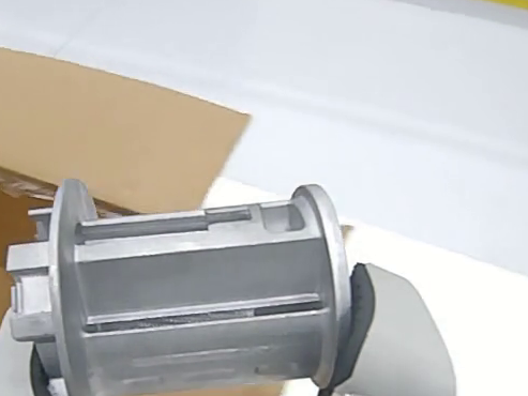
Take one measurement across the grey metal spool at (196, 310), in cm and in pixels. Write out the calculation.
Actual size ~ 6.6 cm
Edge pixels: (11, 310), (349, 310)
Size in pixels = 349 - 11 = 338 px
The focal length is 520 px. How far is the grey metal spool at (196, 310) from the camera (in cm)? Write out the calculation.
Depth = focal length * actual size / size in pixels = 520 * 6.6 / 338 = 10.2 cm
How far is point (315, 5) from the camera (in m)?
1.89
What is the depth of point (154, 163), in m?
0.38
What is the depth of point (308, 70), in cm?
168.8
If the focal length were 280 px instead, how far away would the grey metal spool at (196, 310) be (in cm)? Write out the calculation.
Depth = focal length * actual size / size in pixels = 280 * 6.6 / 338 = 5.5 cm
